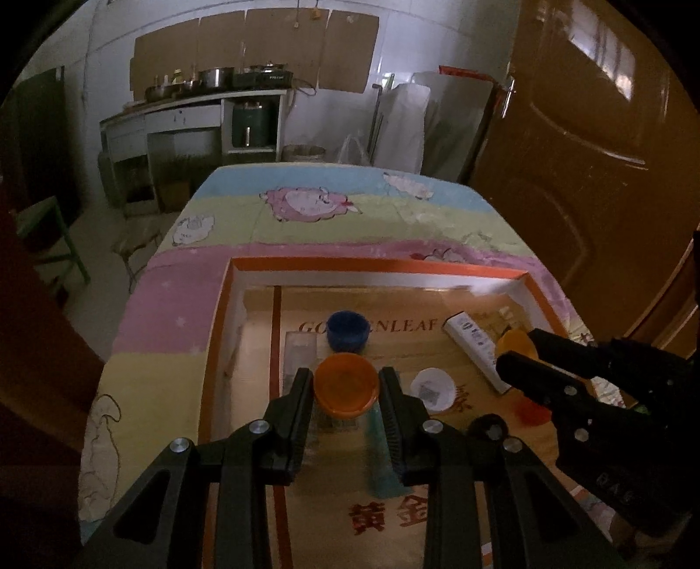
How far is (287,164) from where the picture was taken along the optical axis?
0.437 m

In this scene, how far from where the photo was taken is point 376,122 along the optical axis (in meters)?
1.571

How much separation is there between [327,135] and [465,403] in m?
1.942

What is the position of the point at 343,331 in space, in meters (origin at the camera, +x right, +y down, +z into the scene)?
(-0.002, 0.018, 0.185)

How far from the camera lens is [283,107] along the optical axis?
1121mm

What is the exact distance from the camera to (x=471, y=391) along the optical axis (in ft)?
0.578

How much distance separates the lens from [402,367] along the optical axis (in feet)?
0.607

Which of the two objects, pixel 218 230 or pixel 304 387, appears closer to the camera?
pixel 304 387

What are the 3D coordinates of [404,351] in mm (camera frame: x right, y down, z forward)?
(42, 34, 194)

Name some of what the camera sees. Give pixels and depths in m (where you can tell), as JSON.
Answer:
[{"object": "orange cap", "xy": [346, 392], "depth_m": 0.112}, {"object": "brown door", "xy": [582, 145]}, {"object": "white round lid", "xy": [433, 388], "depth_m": 0.164}, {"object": "white carton", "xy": [475, 346], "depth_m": 0.190}, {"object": "shallow orange-rimmed cardboard box", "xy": [376, 265], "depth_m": 0.219}, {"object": "blue cap", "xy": [348, 331], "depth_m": 0.186}]

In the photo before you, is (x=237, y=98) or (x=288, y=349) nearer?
(x=288, y=349)

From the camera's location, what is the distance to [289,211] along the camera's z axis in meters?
0.315

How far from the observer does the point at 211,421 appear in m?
0.124

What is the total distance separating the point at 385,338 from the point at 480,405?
0.088m

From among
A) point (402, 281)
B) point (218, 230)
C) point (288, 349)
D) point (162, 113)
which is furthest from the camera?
point (162, 113)

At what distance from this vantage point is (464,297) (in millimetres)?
245

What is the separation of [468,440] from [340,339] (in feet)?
0.386

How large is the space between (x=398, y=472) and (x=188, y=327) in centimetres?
18.0
